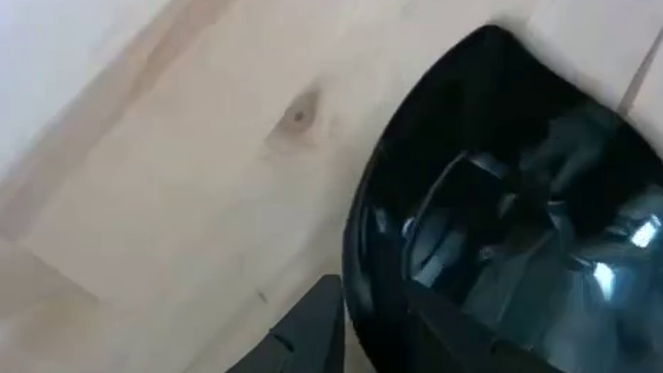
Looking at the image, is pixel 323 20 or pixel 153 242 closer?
pixel 153 242

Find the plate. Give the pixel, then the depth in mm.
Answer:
[523,235], 115 mm

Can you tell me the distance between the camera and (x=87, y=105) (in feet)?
0.385

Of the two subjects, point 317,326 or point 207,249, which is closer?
point 317,326

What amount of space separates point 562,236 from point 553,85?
0.136ft

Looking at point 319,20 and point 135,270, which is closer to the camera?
point 135,270

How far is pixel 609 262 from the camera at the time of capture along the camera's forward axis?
116 mm

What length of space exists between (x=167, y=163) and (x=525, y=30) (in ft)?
0.383

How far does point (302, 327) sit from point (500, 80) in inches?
3.38

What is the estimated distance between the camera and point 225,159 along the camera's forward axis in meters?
0.120

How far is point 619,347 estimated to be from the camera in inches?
4.39

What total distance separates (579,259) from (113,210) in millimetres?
116

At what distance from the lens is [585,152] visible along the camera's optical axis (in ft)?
0.393

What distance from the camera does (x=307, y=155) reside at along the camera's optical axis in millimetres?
125

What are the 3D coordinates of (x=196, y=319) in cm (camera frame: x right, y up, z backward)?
(-3.2, -3.1, -10.8)

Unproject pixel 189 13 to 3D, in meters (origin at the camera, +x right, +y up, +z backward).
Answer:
(-0.039, 0.047, -0.130)

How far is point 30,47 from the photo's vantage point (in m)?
0.119

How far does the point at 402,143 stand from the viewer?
115 mm
